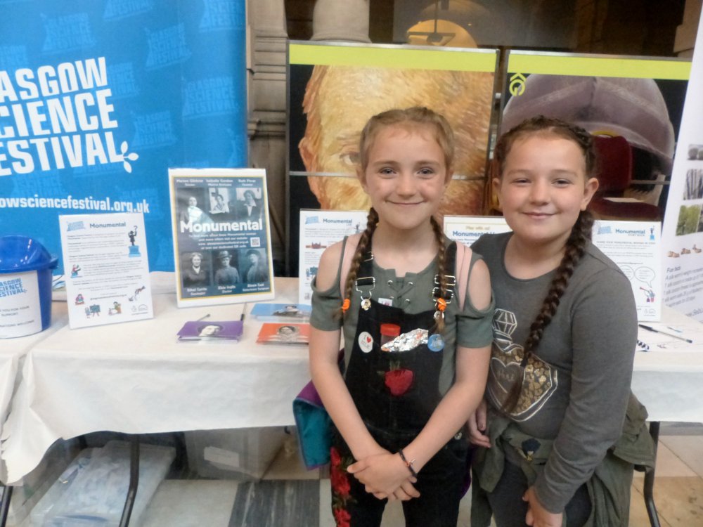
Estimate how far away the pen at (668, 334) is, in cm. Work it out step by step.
Edge pixels: (639, 323), (693, 340)
Physical size across the line of sight ≈ 17.1 cm
Apparent size = √((693 - 639)² + (340 - 323)²) = 57 px
Focal length ≈ 460 px
Distance = focal length · physical size / apparent size = 460 · 17.1 / 57 = 138.0 cm
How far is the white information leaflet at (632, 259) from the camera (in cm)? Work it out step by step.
Edge pixels: (639, 221), (639, 320)
Physical size across the line of sight ≈ 32.1 cm
Apparent size = 320 - 221 = 99 px
Distance = focal length · physical size / apparent size = 460 · 32.1 / 99 = 149.2 cm
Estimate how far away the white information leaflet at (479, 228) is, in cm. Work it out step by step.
Edge pixels: (443, 229), (510, 229)
Physical size across the line of sight ≈ 21.7 cm
Apparent size = 510 - 443 = 67 px
Distance = focal length · physical size / apparent size = 460 · 21.7 / 67 = 149.0 cm
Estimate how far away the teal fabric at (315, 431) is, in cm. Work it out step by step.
Edge pixels: (306, 384), (321, 466)
Physical size across the line of sight ≈ 19.7 cm
Apparent size = √((321 - 306)² + (466 - 384)²) = 83 px
Distance = focal length · physical size / apparent size = 460 · 19.7 / 83 = 109.2 cm
